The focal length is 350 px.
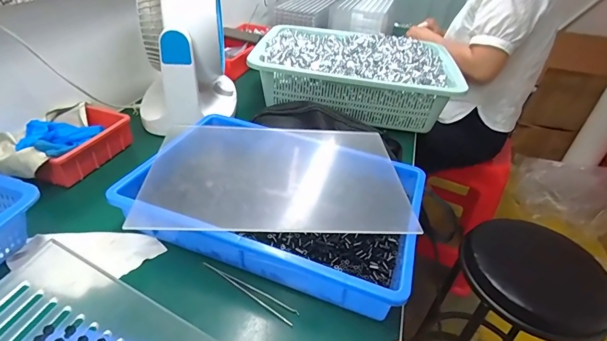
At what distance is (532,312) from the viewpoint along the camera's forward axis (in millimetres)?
666

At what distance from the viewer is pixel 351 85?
0.680 metres

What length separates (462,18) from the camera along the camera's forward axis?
3.329 ft

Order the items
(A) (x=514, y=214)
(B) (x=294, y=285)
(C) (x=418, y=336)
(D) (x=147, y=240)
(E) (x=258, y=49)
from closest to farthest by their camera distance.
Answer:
(B) (x=294, y=285) < (D) (x=147, y=240) < (E) (x=258, y=49) < (C) (x=418, y=336) < (A) (x=514, y=214)

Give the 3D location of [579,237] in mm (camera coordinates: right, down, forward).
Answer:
(1411, 344, 1802)

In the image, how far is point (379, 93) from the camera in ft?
2.231

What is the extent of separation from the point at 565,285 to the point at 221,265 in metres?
0.847

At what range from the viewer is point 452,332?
3.819 ft

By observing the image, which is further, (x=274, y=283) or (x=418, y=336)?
(x=418, y=336)

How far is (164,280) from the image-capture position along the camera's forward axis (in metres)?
0.416

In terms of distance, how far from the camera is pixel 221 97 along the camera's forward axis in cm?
71.8

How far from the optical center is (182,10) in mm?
562

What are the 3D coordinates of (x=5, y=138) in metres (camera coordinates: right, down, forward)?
(-0.422, -0.045, 0.499)

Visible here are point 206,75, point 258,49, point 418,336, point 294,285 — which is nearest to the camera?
point 294,285

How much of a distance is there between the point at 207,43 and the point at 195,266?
0.374 metres

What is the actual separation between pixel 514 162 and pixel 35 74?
2.523 m

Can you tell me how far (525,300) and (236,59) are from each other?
0.798 metres

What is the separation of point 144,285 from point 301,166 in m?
0.265

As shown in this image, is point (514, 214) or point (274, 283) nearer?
point (274, 283)

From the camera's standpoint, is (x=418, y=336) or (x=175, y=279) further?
(x=418, y=336)

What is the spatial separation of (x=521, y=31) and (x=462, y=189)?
0.816 metres

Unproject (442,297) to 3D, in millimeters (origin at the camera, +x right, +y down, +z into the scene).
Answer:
(463, 421, 1170)

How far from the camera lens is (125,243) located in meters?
0.440
